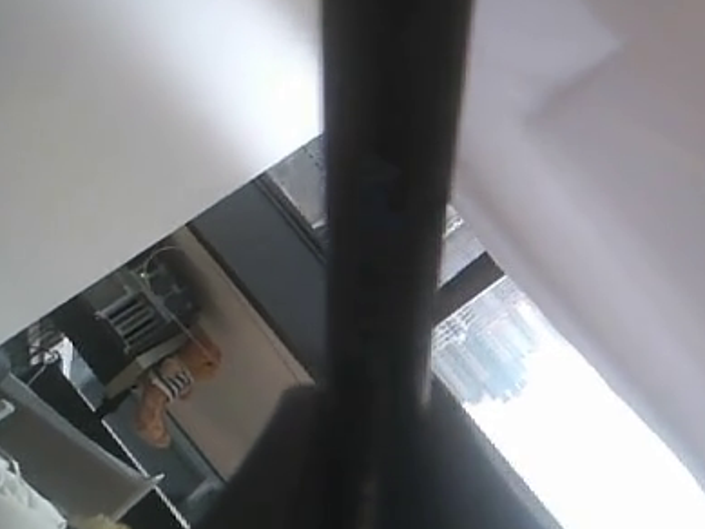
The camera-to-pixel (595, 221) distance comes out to 55.5 centimetres.
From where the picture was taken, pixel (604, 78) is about 46.2 centimetres away.
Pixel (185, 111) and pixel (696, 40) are 24.2 centimetres apart.
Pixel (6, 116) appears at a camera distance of 21.8 centimetres.
